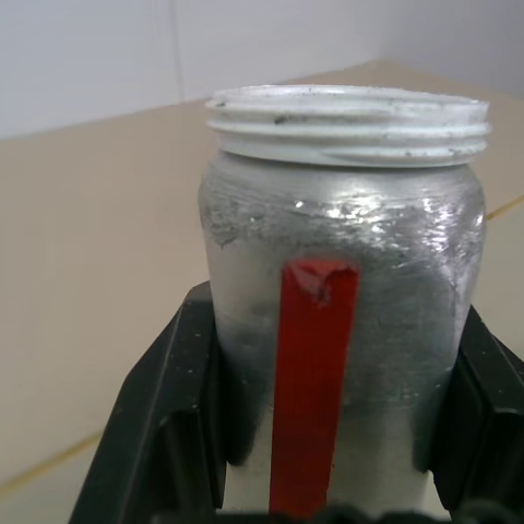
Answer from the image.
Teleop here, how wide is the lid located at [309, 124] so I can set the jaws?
Roughly 1.0cm.
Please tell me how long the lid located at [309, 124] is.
3.9cm or so.
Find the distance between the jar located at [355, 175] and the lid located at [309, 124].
Estimated: 0.9cm.
